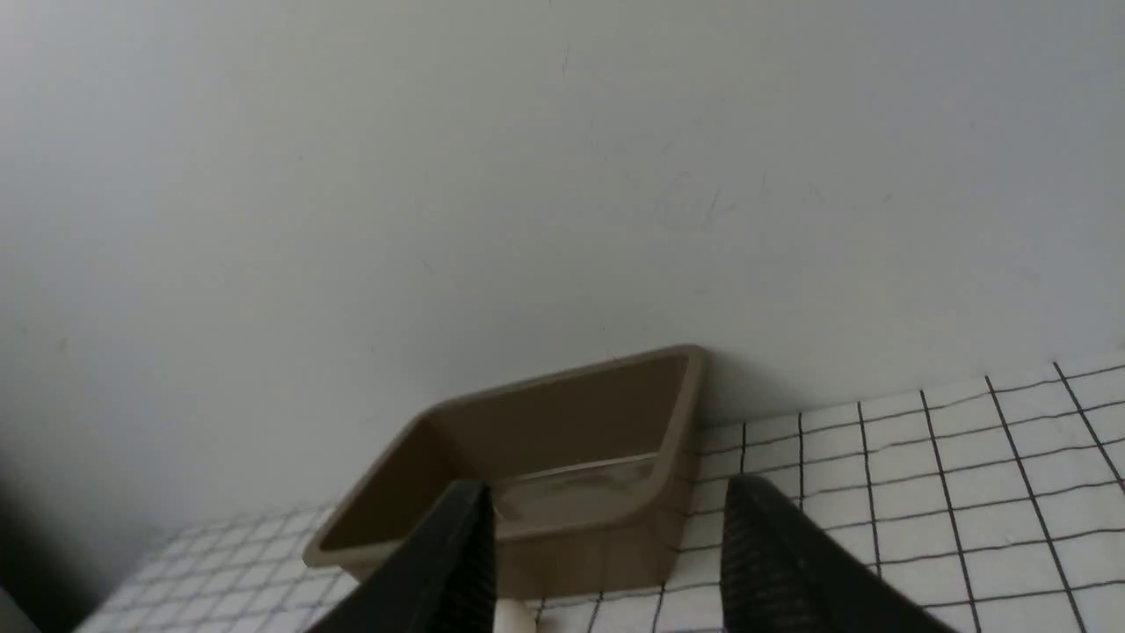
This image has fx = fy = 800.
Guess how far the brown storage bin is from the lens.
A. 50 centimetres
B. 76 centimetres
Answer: B
